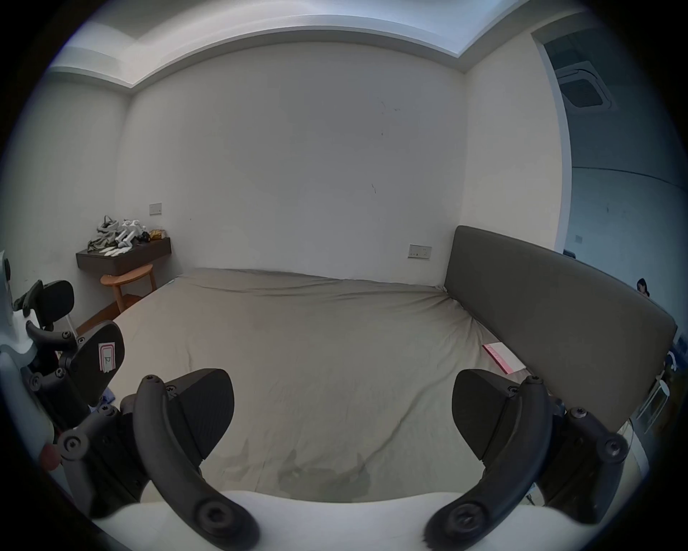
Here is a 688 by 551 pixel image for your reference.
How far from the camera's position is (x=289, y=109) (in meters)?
1.047

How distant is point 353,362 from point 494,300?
0.821 meters

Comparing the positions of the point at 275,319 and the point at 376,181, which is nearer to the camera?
the point at 275,319

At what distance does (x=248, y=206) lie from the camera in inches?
49.69

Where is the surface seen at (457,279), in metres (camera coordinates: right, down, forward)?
(0.791, 0.029, 1.277)

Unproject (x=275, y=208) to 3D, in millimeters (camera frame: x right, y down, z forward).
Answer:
(-464, -457, 1279)

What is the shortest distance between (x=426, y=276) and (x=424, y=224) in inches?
15.99

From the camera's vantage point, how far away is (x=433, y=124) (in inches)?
43.59

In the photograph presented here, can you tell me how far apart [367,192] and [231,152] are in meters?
1.011

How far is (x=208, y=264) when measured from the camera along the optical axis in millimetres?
1384

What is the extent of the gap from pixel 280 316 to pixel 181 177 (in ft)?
4.543

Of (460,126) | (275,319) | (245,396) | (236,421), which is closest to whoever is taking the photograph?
(236,421)

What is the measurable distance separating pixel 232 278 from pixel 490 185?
1.798 m

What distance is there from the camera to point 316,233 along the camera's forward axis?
1.354 meters

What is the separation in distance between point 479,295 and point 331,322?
868 mm

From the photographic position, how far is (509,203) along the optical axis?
847mm

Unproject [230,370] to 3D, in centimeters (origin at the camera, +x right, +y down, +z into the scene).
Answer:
(-37.7, 31.3, 56.2)

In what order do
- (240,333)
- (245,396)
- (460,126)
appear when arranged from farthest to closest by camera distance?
(460,126) > (240,333) > (245,396)

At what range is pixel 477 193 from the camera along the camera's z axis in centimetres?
111.7

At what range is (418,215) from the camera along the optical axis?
133.4cm

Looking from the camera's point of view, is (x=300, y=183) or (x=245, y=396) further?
(x=300, y=183)

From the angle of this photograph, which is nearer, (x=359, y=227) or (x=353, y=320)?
(x=353, y=320)

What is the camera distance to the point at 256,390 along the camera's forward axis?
0.511 m
